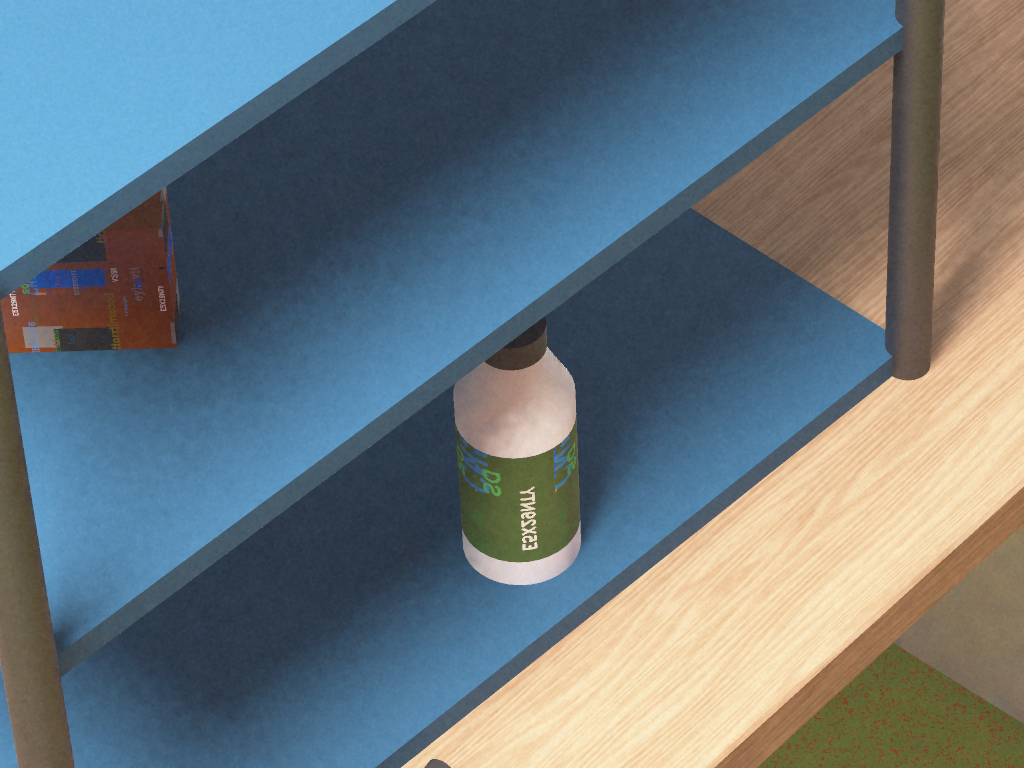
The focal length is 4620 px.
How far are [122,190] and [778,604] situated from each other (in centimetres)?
50.7

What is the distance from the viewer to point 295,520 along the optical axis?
2069 millimetres

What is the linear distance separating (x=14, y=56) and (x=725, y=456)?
0.511 metres

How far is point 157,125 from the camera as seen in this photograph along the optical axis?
5.436 feet

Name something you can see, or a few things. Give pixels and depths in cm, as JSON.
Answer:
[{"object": "bottle", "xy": [518, 463], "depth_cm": 198.1}]

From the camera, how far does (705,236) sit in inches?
86.16

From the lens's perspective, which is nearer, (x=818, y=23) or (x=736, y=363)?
(x=818, y=23)

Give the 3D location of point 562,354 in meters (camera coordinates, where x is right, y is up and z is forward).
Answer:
(0.023, 0.014, 2.136)

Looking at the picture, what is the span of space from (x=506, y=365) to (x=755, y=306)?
23.2 centimetres

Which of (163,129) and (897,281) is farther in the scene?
(897,281)

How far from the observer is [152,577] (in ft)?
5.824

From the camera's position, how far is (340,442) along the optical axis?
1.822 m

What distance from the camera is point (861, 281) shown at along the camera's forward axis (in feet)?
7.157

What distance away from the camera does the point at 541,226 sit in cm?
190.5

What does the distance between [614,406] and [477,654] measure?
0.161 m

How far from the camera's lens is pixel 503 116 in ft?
6.409

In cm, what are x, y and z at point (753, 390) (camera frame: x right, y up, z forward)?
(11.1, -0.3, 211.6)

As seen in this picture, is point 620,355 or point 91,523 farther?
point 620,355
